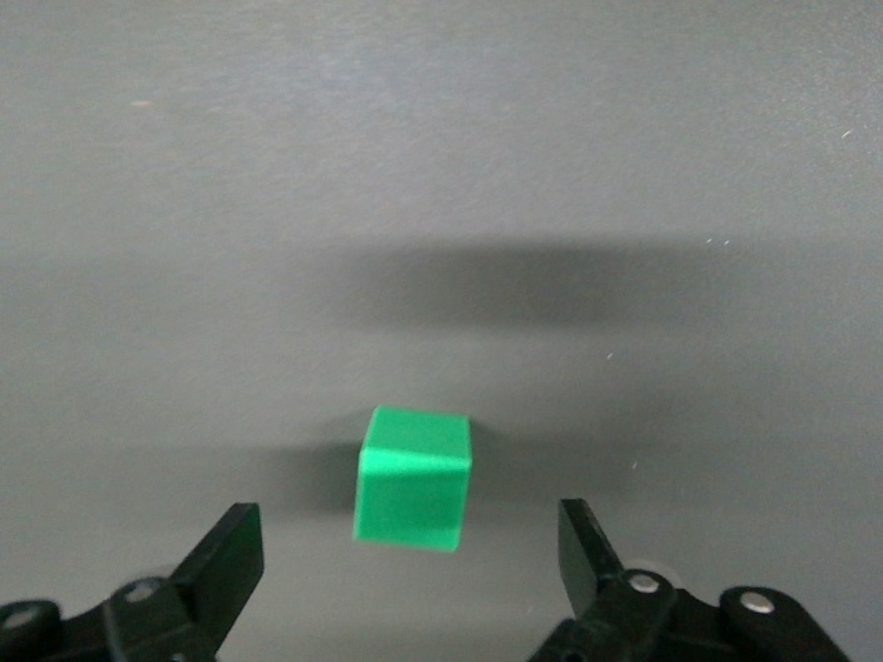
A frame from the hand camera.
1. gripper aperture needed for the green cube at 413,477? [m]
0.035 m, roughly.
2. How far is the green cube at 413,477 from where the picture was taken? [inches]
Somewhere near 6.6 in.
